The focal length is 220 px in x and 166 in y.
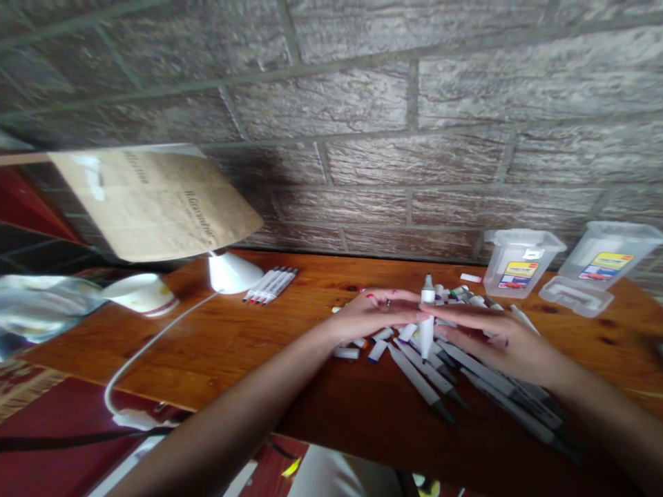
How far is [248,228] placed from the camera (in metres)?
0.392

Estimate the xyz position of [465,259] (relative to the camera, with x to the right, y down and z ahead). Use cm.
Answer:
(30.2, 3.3, 44.8)

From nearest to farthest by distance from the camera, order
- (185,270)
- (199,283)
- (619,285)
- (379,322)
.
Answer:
(379,322)
(619,285)
(199,283)
(185,270)

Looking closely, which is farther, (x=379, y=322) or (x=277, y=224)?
(x=277, y=224)

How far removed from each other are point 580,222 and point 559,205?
0.203ft

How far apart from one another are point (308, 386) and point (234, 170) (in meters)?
0.530

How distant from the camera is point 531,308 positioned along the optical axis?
0.302 m

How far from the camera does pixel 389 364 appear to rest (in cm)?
27.8

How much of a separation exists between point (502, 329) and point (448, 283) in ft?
0.744

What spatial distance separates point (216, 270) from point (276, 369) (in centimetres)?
30.4

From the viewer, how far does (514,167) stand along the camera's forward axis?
295mm

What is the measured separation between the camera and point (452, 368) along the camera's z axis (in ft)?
0.810

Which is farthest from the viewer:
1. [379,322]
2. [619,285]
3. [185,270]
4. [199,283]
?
[185,270]

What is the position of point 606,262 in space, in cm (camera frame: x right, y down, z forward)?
(43.1, 3.0, 26.7)

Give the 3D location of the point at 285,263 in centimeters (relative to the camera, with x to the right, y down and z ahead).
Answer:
(-10.3, 5.0, 56.1)

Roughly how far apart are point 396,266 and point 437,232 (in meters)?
0.138

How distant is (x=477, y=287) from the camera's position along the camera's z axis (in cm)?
36.8

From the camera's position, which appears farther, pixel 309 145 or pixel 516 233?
pixel 309 145

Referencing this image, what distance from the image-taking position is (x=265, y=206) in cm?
56.1

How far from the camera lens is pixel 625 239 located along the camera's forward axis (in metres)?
0.238

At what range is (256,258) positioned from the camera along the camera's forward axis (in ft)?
1.975

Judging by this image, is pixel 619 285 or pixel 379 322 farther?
pixel 619 285

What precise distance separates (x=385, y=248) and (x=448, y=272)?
0.160 m
